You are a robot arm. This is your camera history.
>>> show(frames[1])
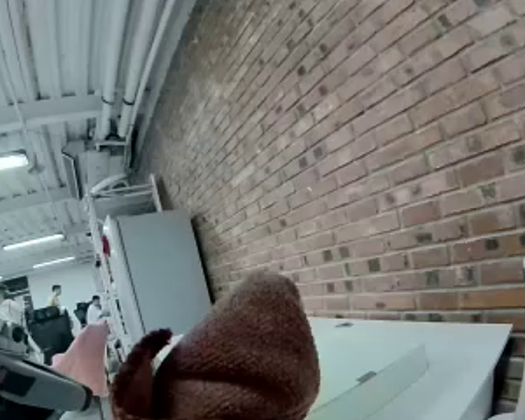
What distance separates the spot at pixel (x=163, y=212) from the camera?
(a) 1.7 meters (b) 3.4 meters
a
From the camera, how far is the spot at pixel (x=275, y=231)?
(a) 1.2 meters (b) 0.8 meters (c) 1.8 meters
a
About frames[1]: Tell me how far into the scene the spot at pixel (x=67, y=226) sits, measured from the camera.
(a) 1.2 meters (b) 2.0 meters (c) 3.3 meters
c
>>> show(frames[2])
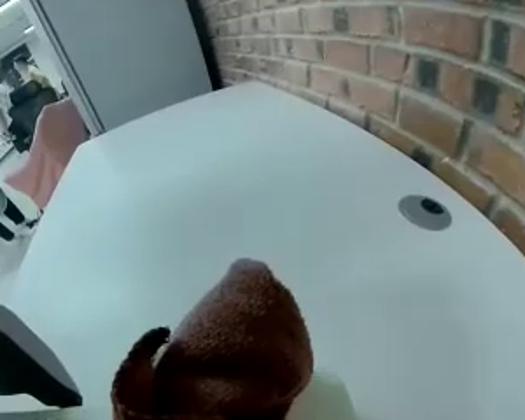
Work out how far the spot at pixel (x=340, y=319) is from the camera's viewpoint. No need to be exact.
0.2 meters.
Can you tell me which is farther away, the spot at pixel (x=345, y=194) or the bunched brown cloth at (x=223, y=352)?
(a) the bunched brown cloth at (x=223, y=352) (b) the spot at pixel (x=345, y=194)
b
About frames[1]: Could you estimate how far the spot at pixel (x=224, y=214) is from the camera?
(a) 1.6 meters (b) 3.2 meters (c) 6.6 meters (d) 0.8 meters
a
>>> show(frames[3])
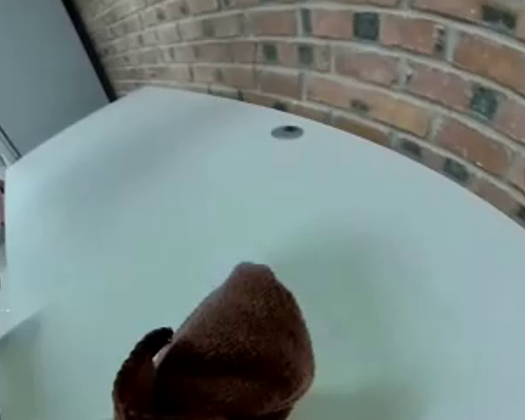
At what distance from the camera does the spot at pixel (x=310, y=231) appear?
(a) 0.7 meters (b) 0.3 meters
b
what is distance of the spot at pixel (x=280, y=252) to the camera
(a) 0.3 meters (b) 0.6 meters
a
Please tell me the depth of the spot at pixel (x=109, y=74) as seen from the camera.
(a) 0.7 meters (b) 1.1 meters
b
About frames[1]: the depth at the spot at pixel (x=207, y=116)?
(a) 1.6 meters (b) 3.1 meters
a
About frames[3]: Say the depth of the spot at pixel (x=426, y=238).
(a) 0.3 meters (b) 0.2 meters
a
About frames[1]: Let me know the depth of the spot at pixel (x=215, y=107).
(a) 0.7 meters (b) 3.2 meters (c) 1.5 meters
c
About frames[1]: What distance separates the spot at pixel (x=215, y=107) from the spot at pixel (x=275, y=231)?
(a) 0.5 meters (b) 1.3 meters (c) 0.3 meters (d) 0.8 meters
d
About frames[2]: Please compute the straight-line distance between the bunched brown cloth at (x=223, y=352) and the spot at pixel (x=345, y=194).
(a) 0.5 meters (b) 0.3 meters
b
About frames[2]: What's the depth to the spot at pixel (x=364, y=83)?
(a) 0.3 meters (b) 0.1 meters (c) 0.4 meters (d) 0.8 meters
c
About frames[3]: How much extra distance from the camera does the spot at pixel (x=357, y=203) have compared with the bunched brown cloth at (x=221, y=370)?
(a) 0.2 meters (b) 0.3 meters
b
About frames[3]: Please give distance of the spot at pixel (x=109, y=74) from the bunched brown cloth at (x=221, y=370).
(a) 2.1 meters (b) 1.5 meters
b
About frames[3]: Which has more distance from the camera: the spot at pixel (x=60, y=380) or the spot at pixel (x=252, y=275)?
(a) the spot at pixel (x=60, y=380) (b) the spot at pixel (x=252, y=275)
a
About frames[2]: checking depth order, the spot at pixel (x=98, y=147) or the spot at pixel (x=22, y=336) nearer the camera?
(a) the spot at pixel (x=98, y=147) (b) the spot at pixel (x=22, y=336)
b
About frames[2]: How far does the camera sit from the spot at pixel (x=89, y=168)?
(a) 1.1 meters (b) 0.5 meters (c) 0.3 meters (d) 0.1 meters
b
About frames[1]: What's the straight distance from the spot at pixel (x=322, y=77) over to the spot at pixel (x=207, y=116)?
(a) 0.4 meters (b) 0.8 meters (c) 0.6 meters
b
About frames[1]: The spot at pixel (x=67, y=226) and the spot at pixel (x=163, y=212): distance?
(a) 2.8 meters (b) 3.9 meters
a
